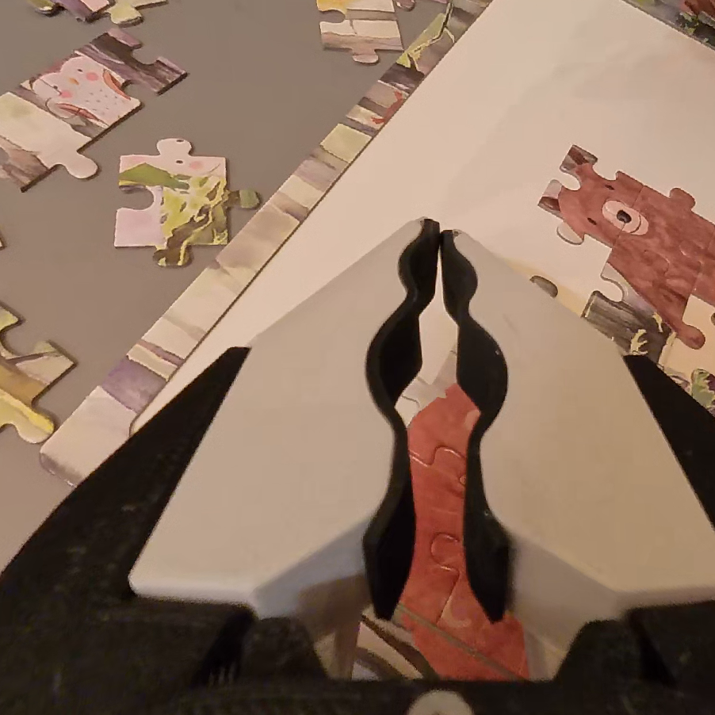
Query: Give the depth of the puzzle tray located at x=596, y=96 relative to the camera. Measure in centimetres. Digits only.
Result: 24.2
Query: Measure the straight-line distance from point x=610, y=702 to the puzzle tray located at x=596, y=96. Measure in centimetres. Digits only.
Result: 24.7
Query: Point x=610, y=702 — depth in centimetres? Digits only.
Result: 5.2
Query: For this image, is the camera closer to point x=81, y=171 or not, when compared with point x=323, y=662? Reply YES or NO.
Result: NO
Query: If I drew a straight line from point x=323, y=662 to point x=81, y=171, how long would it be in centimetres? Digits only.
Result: 18.7
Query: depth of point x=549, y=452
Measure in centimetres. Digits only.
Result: 7.8
